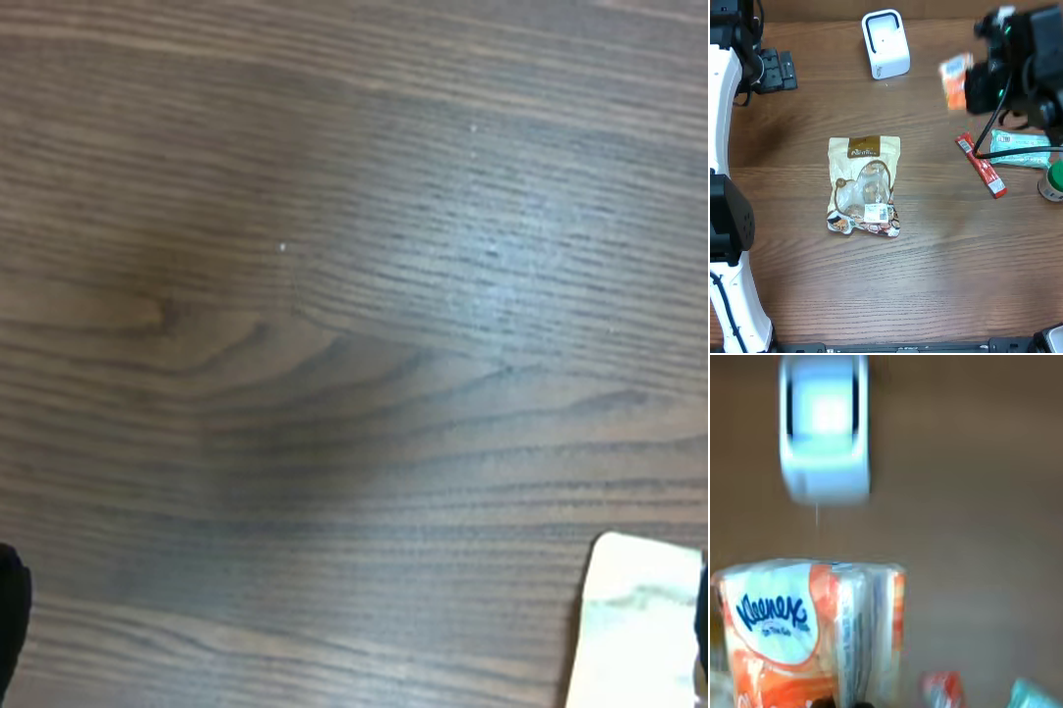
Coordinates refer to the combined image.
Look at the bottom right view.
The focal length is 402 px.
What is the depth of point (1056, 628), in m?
0.370
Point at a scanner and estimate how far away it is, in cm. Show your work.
Position in the image: (823, 429)
Edges: (780, 429), (870, 428)
Size in pixels = √((870 − 780)² + (429 − 428)²) = 90 px
True size ≈ 8.9 cm
Depth = focal length × true size ÷ size in pixels = 402 × 8.9 ÷ 90 = 39.8 cm
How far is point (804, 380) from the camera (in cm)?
38.9
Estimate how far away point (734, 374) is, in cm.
51.6
